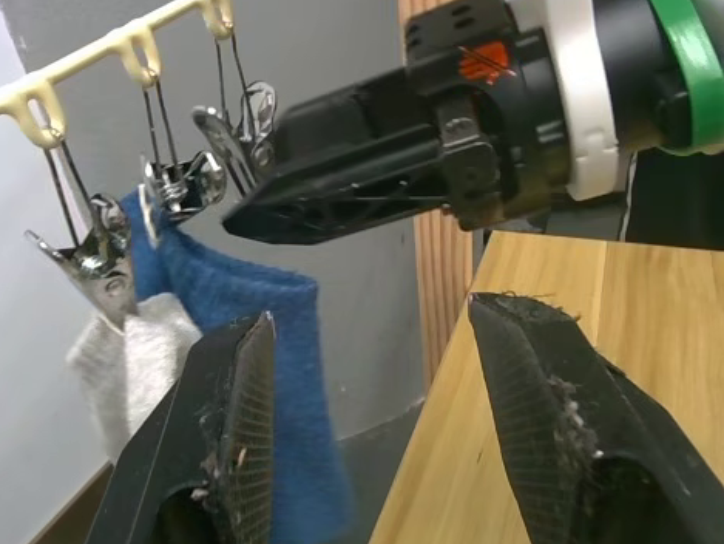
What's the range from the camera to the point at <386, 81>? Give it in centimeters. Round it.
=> 17 cm.
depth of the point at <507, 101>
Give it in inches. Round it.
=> 6 in.
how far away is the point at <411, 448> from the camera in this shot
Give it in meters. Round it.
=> 0.35 m.
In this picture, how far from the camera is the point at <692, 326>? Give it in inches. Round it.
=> 17 in.
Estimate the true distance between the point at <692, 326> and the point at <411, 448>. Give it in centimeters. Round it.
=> 23 cm.
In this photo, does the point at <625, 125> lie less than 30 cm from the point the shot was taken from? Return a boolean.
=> True
